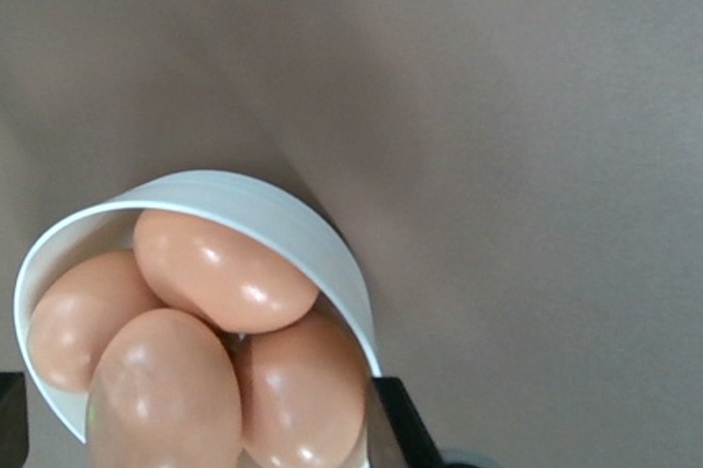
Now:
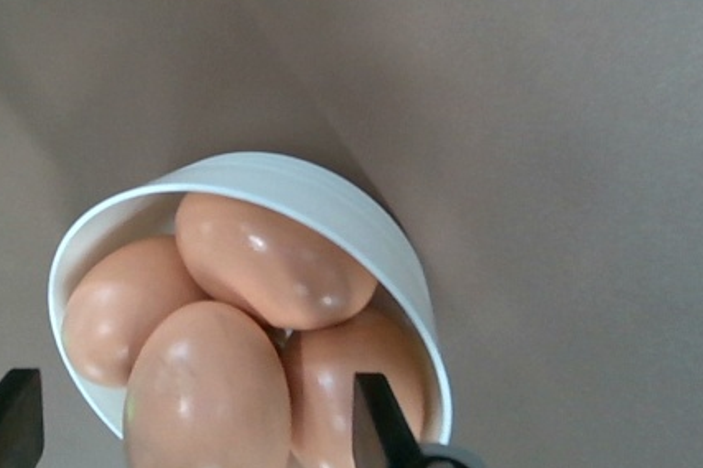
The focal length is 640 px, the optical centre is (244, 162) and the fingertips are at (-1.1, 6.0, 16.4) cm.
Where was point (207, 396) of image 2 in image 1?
[163, 397]
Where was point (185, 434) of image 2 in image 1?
[143, 432]
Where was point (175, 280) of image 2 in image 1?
[133, 291]
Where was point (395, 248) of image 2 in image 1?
[337, 258]
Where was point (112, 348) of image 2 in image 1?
[75, 356]
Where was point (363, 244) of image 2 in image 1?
[306, 256]
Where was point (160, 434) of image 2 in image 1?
[120, 433]
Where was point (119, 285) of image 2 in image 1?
[81, 297]
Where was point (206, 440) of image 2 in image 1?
[163, 437]
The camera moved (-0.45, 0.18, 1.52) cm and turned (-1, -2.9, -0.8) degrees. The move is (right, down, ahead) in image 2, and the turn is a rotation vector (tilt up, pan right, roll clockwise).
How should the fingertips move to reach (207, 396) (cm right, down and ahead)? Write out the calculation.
Match in image 1: (163, 397)
Lens distortion: small
Without the rotation = (163, 397) rotated by (1, 2.9, 0.8) degrees = (193, 382)
Parallax in x = 193 - 207 = -14 px
Pixels from centre = 193 - 244 = -51 px
Depth = (focal length · move right - pixels from centre · move ahead) / parallax = (640 · (-0.45) - (-51) · 1.52) / (-14) = (-288 - (-77.52)) / (-14) = -210.48 / (-14) = 15.0 cm
Right of the camera = (x - centre x) · depth / focal length = (207 - 244) · 15.0 / 640 = -0.9 cm
Down from the camera = (y - centre y) · depth / focal length = (396 - 162) · 15.0 / 640 = 5.5 cm
Offset = (right, down, depth) - fingertips = (-0.9, 5.5, 15.0) - (-1.1, 6.0, 16.4) = (0.2, -0.5, -1.4) cm
If I closed now, would that point be between the fingertips? yes
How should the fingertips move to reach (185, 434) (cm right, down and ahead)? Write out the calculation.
Match in image 1: (143, 432)
Lens distortion: small
Without the rotation = (143, 432) rotated by (1, 2.9, 0.8) degrees = (173, 416)
Parallax in y = 416 - 434 = -18 px
Pixels from centre = 416 - 162 = 254 px
Depth = (focal length · move down - pixels from centre · move ahead) / parallax = (640 · 0.18 - 254 · 1.52) / (-18) = (115.2 - 386.08) / (-18) = -270.88 / (-18) = 15.0 cm
Right of the camera = (x - centre x) · depth / focal length = (185 - 244) · 15.0 / 640 = -1.4 cm
Down from the camera = (y - centre y) · depth / focal length = (434 - 162) · 15.0 / 640 = 6.4 cm
Offset = (right, down, depth) - fingertips = (-1.4, 6.4, 15.0) - (-1.1, 6.0, 16.4) = (-0.3, 0.4, -1.4) cm
If I closed now, would that point be between the fingertips? yes
